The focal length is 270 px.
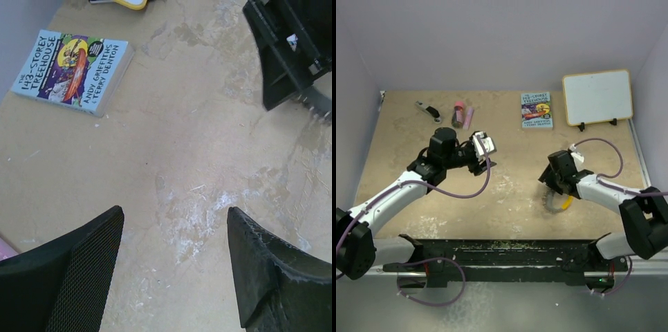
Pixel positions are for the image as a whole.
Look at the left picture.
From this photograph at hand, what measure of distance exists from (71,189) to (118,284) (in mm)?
155

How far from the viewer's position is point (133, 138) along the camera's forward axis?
406 mm

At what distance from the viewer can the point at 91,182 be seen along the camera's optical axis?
0.402m

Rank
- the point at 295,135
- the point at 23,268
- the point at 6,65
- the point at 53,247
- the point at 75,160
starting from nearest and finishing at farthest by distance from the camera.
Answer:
the point at 23,268, the point at 53,247, the point at 295,135, the point at 75,160, the point at 6,65

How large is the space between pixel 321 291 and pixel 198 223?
28.6 cm

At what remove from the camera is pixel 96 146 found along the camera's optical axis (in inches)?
16.60

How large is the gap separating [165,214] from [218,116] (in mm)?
152

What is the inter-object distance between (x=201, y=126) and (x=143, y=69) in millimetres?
152

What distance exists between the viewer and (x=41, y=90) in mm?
479

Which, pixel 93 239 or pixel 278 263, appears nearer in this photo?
pixel 278 263

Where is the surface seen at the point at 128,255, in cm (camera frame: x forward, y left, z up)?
(34.5, 4.6, -11.4)

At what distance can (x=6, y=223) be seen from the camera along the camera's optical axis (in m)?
0.426

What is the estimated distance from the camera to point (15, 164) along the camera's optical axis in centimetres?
46.4

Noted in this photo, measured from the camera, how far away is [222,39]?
0.416 metres

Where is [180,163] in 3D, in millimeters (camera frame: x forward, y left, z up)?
(366, -20, 4)

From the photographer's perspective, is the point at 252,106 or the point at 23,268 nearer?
the point at 23,268

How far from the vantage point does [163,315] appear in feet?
1.005
